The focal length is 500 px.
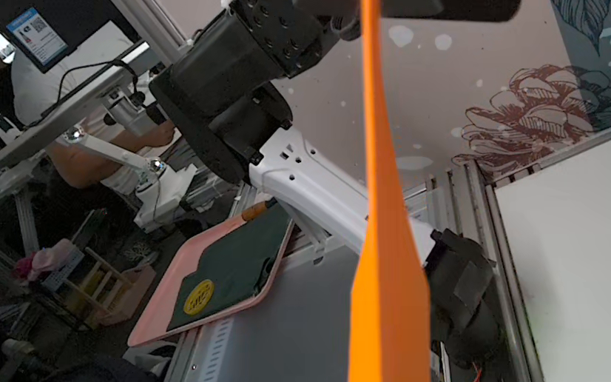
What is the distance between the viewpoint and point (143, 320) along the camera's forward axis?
1.076 metres

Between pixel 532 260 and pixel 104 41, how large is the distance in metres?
0.735

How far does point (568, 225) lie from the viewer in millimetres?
586

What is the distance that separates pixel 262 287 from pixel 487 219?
0.392 meters

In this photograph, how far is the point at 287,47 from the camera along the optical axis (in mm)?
289

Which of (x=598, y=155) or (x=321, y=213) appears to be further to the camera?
(x=598, y=155)

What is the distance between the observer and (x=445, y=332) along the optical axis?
0.478 metres

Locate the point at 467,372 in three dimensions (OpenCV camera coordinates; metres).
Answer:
(0.176, 0.181, 0.519)

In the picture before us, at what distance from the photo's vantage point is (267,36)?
0.295 metres

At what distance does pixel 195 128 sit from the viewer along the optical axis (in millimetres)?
460

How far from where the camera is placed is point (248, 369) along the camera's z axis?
0.770m

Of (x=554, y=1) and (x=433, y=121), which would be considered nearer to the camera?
(x=554, y=1)

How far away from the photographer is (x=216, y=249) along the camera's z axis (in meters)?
1.074

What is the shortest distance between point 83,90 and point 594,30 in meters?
0.801

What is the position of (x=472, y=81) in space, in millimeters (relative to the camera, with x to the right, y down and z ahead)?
(252, -153, 709)

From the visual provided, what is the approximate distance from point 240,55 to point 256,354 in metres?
0.536

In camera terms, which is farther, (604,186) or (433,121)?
(433,121)

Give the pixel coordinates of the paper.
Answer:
[385, 313]
